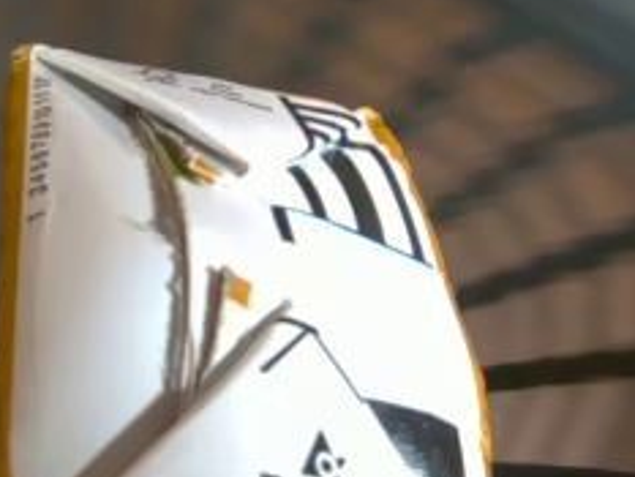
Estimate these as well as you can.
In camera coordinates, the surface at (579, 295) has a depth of 0.262 meters.
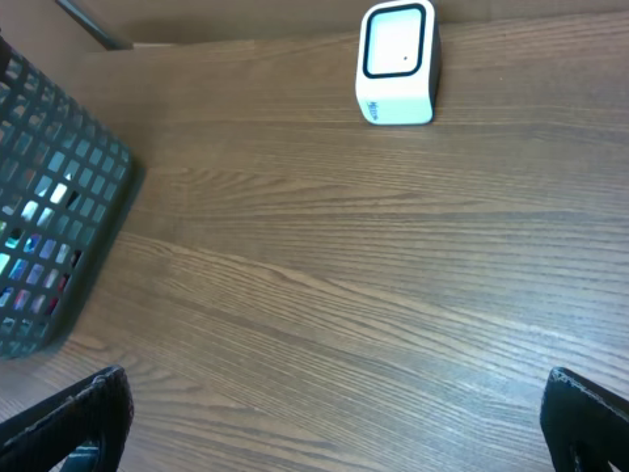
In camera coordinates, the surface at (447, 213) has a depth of 0.463 meters.
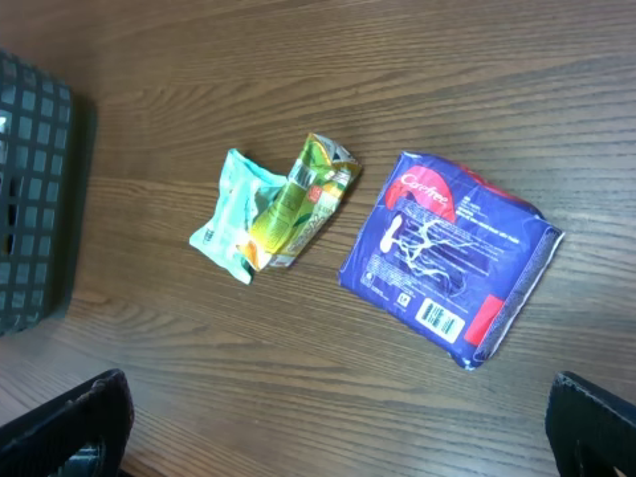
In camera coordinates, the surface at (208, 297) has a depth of 0.499 meters.
